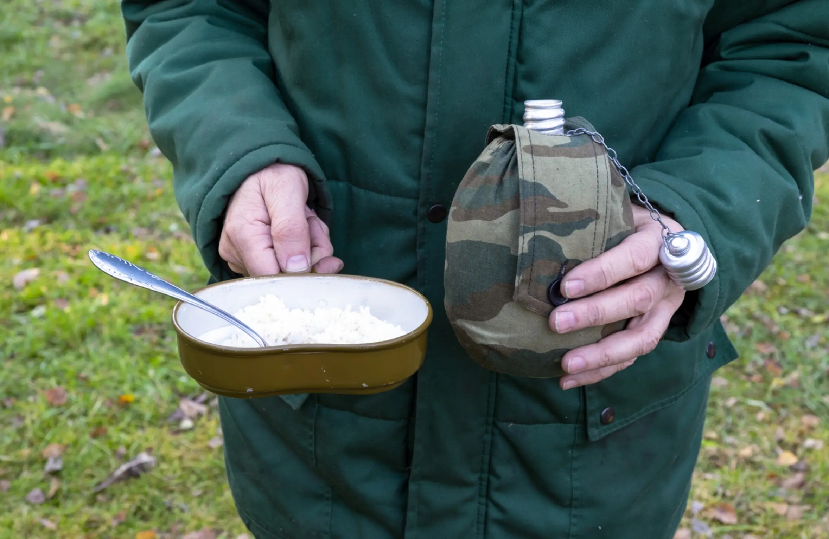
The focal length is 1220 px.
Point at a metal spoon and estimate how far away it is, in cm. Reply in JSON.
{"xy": [163, 287], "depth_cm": 90.2}
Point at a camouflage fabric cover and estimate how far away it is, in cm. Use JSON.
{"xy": [529, 244], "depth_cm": 80.5}
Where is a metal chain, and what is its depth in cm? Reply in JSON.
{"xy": [626, 178], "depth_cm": 86.0}
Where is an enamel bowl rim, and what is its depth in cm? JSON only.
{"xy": [303, 348], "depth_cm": 81.4}
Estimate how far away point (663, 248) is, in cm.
81.3
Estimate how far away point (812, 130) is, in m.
0.926
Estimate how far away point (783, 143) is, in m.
0.914
